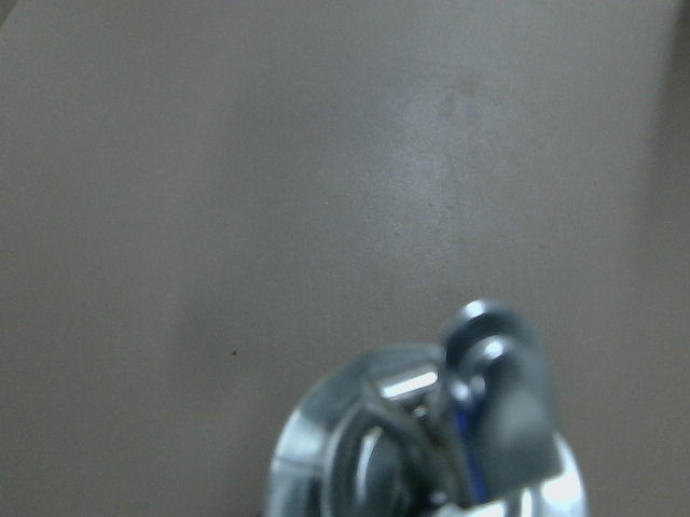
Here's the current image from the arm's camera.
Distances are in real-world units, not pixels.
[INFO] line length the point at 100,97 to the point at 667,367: 13 inches.
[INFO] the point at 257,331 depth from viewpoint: 10 inches.
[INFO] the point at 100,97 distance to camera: 11 inches.
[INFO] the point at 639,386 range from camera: 10 inches.
